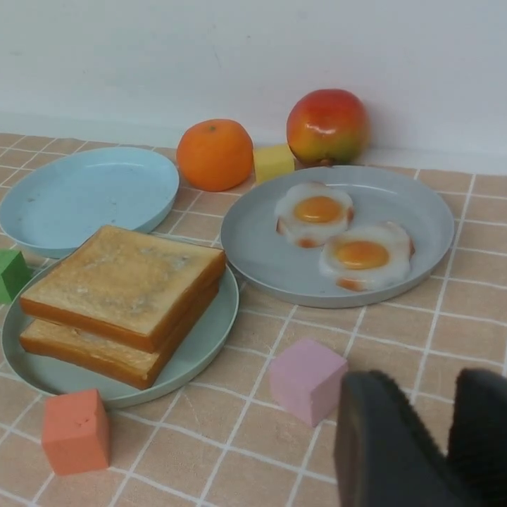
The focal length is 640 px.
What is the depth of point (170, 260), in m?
0.501
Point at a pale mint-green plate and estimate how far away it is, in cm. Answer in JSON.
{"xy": [208, 329], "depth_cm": 48.8}
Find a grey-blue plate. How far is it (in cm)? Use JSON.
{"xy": [263, 264], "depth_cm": 54.0}
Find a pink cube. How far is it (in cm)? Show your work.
Pixel: (305, 380)
Opposite edges: (286, 410), (327, 347)
Span in the image = √((327 − 286)² + (410 − 347)²) = 75 px
True span ≈ 4.9 cm
Depth = focal length × true span / span in the image = 640 × 4.9 / 75 = 41.8 cm
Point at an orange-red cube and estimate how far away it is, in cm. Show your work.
Pixel: (75, 430)
Opposite edges: (69, 394), (82, 472)
Span in the image = √((82 − 69)² + (472 − 394)²) = 79 px
True span ≈ 4.9 cm
Depth = focal length × true span / span in the image = 640 × 4.9 / 79 = 39.7 cm
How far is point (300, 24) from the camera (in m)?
0.626
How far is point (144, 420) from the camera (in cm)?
43.6
